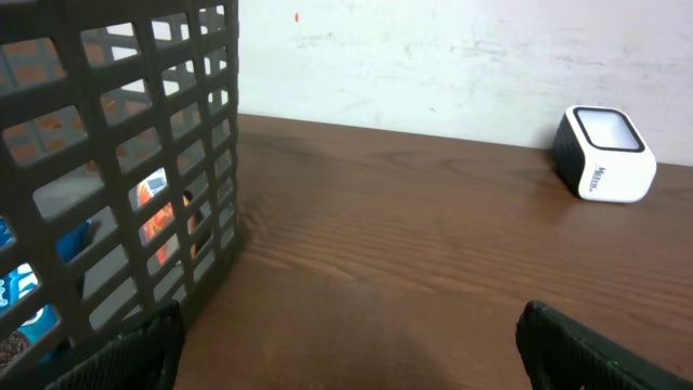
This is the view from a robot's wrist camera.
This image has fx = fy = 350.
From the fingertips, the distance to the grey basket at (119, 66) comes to 13.5 centimetres.
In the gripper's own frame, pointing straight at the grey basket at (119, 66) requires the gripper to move up.
